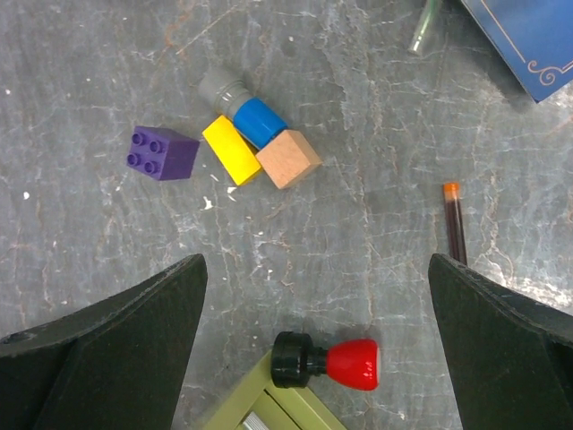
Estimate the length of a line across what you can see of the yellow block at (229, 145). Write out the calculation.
Actual size ~ 5.2 cm
Edge pixels: (213, 121), (251, 177)
Apparent size = sqrt((251 - 213)**2 + (177 - 121)**2) = 68 px
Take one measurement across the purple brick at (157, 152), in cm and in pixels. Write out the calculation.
Actual size ~ 4.6 cm
Edge pixels: (131, 145), (192, 163)
Apparent size = sqrt((192 - 131)**2 + (163 - 145)**2) = 64 px
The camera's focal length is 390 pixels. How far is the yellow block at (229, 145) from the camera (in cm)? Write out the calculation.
Depth = focal length * actual size / apparent size = 390 * 5.2 / 68 = 29.8 cm
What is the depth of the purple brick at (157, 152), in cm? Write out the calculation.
Depth = focal length * actual size / apparent size = 390 * 4.6 / 64 = 28.0 cm
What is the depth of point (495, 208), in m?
0.26
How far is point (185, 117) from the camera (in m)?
0.31
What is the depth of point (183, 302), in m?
0.12
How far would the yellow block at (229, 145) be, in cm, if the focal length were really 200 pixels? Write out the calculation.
Depth = focal length * actual size / apparent size = 200 * 5.2 / 68 = 15.3 cm
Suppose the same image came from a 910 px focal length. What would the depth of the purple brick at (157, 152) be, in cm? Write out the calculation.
Depth = focal length * actual size / apparent size = 910 * 4.6 / 64 = 65.4 cm
